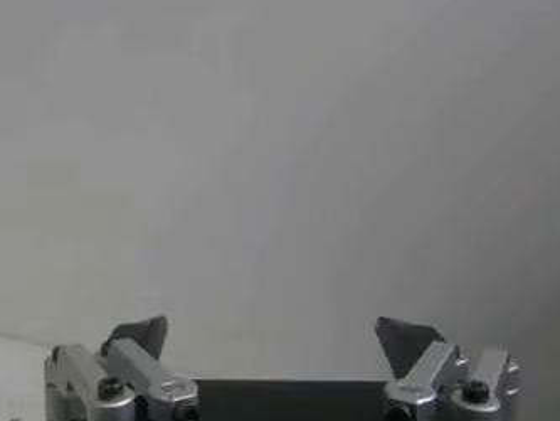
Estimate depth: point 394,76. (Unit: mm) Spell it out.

Five hundred forty-three millimetres

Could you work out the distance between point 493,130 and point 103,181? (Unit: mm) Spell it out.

Three hundred ninety millimetres

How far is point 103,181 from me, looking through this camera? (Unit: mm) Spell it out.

Five hundred forty-two millimetres

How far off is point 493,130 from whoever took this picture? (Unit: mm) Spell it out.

Five hundred fifty-two millimetres

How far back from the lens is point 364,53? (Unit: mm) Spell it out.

Five hundred thirty-nine millimetres

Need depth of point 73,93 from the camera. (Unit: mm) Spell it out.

Five hundred thirty-three millimetres

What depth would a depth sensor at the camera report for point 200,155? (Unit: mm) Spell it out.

Five hundred forty-four millimetres

